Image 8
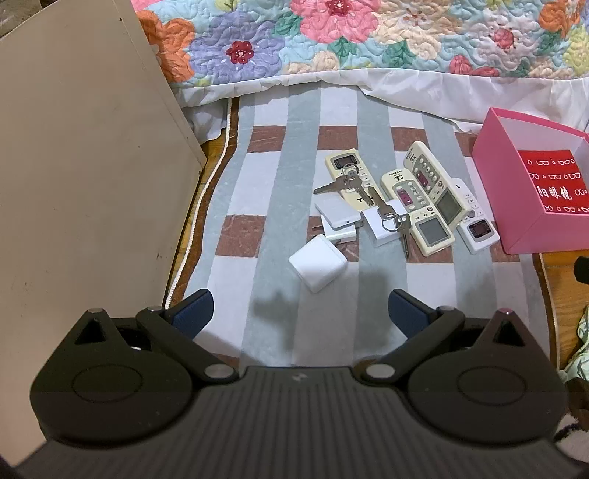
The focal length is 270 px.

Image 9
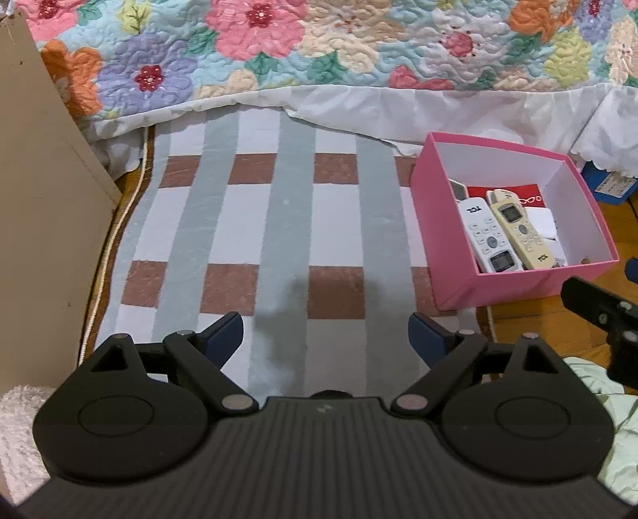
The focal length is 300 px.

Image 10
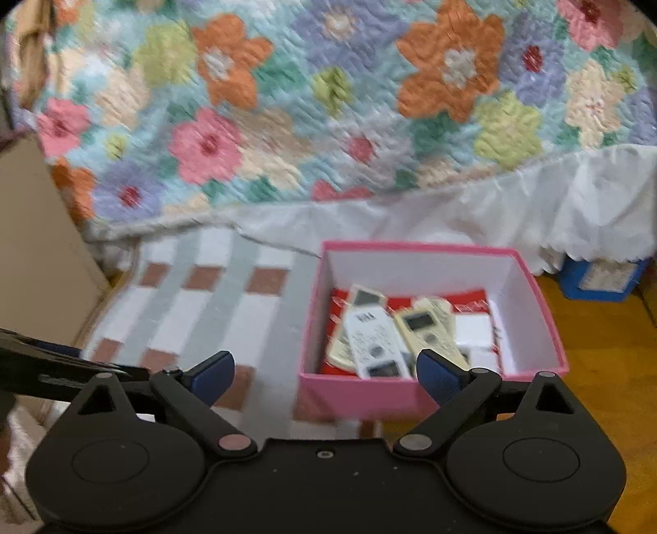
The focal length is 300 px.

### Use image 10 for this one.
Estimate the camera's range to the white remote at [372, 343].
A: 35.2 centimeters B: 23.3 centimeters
A

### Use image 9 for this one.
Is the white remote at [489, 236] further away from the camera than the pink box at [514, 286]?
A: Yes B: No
A

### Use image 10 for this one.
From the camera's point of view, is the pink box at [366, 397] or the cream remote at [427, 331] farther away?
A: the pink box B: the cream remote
B

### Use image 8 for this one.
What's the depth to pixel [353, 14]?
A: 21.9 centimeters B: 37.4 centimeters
B

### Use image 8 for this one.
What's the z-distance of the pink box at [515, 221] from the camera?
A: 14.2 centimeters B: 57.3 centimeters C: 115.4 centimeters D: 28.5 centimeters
D

